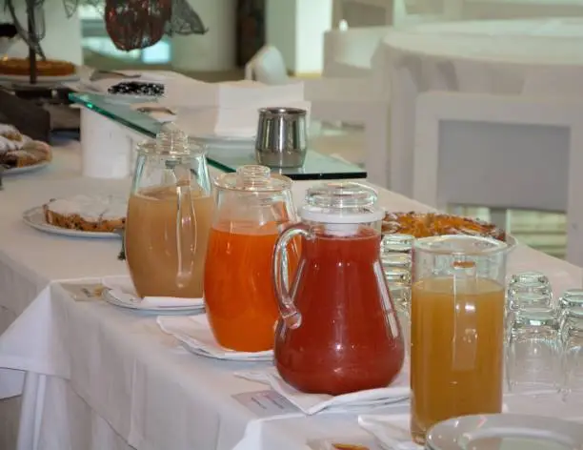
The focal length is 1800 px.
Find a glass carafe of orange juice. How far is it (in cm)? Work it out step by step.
Pixel: (456, 329)
Opposite edges: (424, 441), (464, 235)
Size in pixels = sqrt((464 - 424)**2 + (441 - 235)**2) = 210 px
Real size ~ 23.7 cm
Depth = focal length * real size / size in pixels = 1800 * 23.7 / 210 = 203.1 cm
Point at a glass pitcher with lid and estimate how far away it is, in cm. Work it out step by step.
Pixel: (337, 296)
Opposite edges: (335, 184), (337, 394)
Size in pixels = sqrt((337 - 335)**2 + (394 - 184)**2) = 210 px
Real size ~ 25.0 cm
Depth = focal length * real size / size in pixels = 1800 * 25.0 / 210 = 214.3 cm
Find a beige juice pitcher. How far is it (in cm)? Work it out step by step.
Pixel: (169, 217)
Opposite edges: (165, 296), (172, 126)
Size in pixels = sqrt((172 - 165)**2 + (296 - 126)**2) = 170 px
Real size ~ 24.1 cm
Depth = focal length * real size / size in pixels = 1800 * 24.1 / 170 = 255.2 cm
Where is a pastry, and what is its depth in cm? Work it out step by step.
Pixel: (438, 225)
Opposite edges: (383, 221), (503, 230)
Size in pixels = sqrt((503 - 383)**2 + (230 - 221)**2) = 120 px
Real size ~ 19.4 cm
Depth = focal length * real size / size in pixels = 1800 * 19.4 / 120 = 291.0 cm
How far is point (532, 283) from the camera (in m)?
2.29
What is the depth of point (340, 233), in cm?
214.8
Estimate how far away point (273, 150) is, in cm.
305.9
